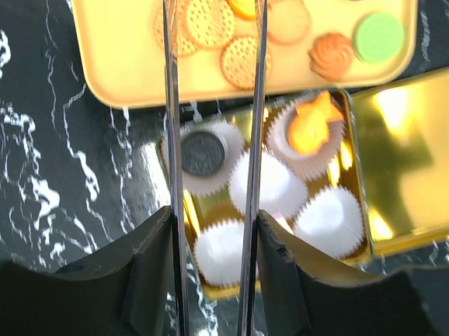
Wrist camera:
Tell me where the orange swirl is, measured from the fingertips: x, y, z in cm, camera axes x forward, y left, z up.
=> 12.7, -10.5, 13.3
